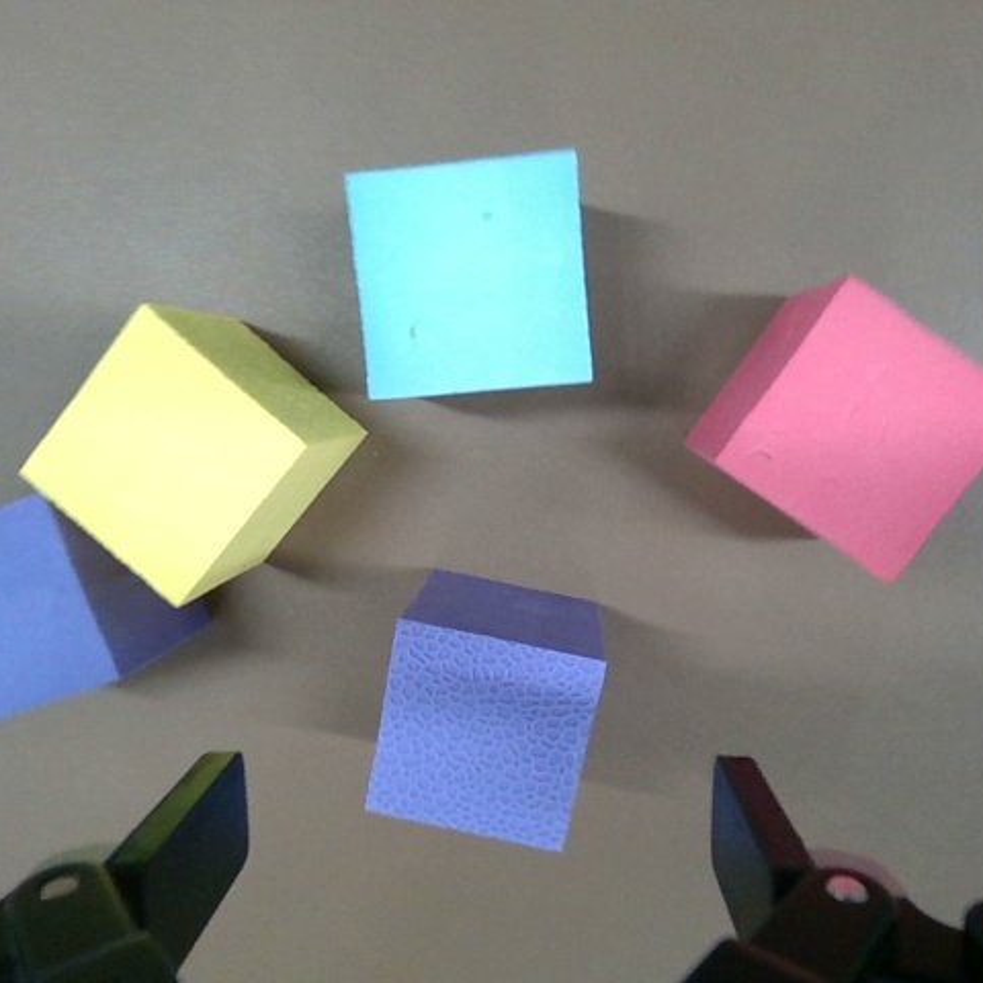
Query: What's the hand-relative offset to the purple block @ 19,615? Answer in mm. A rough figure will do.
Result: 140 mm to the left / 22 mm up / 69 mm forward
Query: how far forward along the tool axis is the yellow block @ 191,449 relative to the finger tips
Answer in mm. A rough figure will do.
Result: 61 mm
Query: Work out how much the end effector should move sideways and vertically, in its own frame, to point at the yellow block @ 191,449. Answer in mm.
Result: 83 mm to the left / 71 mm up
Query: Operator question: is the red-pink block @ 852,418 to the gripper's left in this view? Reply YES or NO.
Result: NO
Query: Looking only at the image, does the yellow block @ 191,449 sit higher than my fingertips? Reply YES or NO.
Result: YES
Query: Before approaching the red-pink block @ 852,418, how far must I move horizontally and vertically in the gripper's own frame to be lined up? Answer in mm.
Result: 96 mm to the right / 79 mm up
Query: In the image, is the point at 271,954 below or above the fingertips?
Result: below
